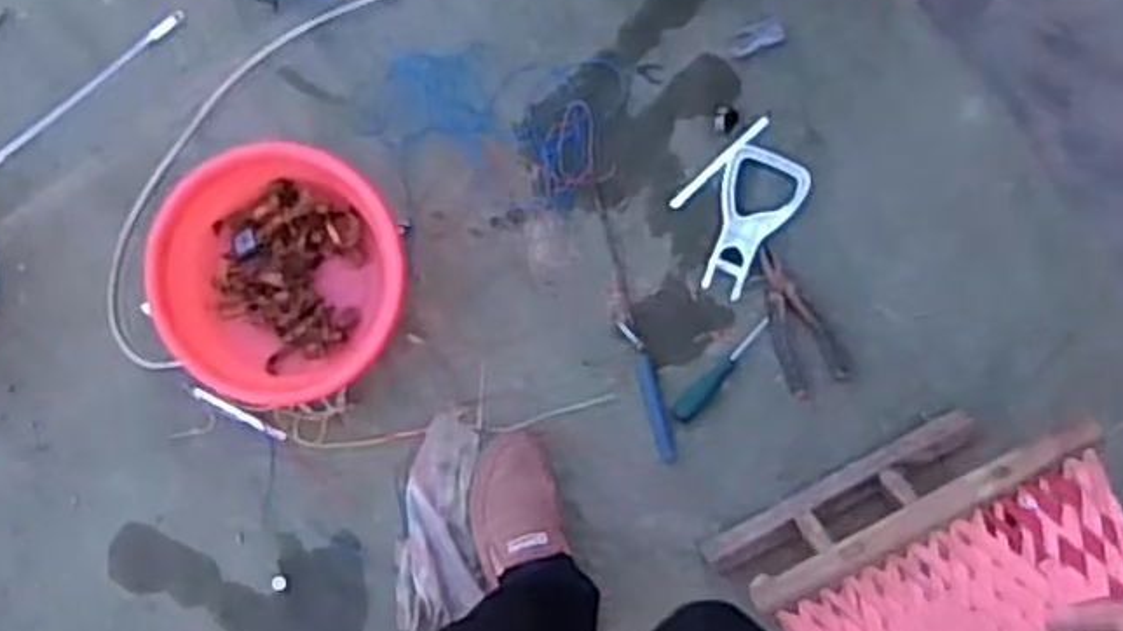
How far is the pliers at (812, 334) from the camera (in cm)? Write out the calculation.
Edge pixels: (767, 252), (819, 389)
Real size across the line of sight: about 15.9 cm
Size in pixels = sqrt((819 - 767)^2 + (389 - 252)^2) = 147 px
Focal length: about 1130 px
Depth = focal length * real size / size in pixels = 1130 * 15.9 / 147 = 122.2 cm
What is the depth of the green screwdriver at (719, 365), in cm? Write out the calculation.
Edge pixels: (766, 321), (674, 420)
Real size across the line of sight: about 14.9 cm
Size in pixels = sqrt((766 - 674)^2 + (420 - 321)^2) = 135 px
Depth = focal length * real size / size in pixels = 1130 * 14.9 / 135 = 124.7 cm
